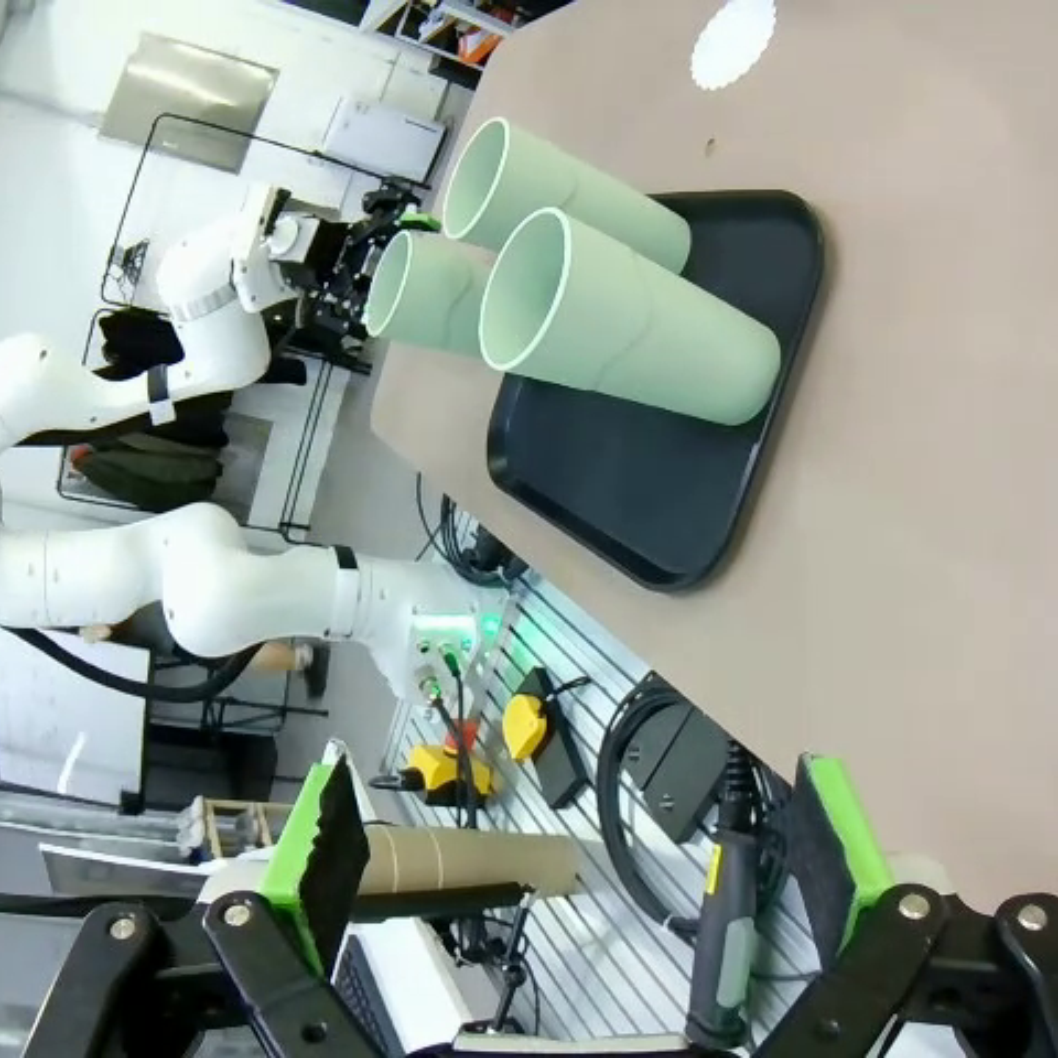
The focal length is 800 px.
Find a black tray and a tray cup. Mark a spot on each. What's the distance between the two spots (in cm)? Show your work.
Black tray: pixel (642, 483), depth ≈ 52.4 cm
Tray cup: pixel (583, 314), depth ≈ 35.1 cm
Gap in the image plane ≈ 8.0 cm
Depth gap = 52.4 − 35.1 = 17.3 cm
Straight-line distance = √(gap in the image plane² + depth gap²) = √(8.0² + 17.3²) = 19.1 cm
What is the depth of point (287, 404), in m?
3.253
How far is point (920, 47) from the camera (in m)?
0.366
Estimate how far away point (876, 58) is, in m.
0.395
